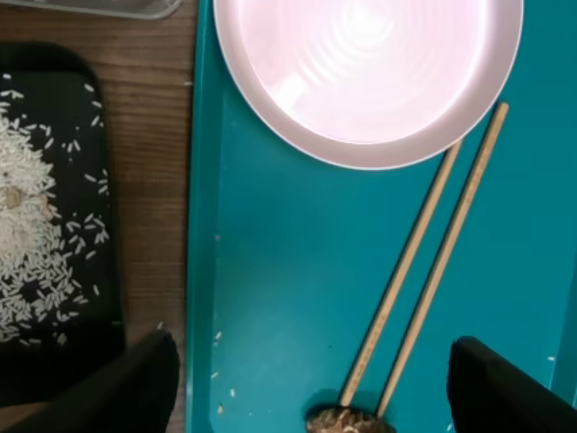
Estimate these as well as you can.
Operator: Is the large white plate seen at column 370, row 41 at a distance of more than 100 mm from the gripper's fingertips, in a straight line?
A: No
B: Yes
Robot: B
Operator: From the wrist camera's view, toward which side should the black tray seen at column 24, row 374 be moved to get in line with the gripper?
A: right
B: left
Robot: A
Operator: Considering only the image's vertical axis, to reach the large white plate seen at column 370, row 41, which way does the black tray seen at column 24, row 374 need to move?
A: down
B: up
Robot: B
Operator: Does a forward translation of 60 mm carry the gripper's fingertips past the point level with the black tray seen at column 24, row 374?
A: Yes
B: No
Robot: B
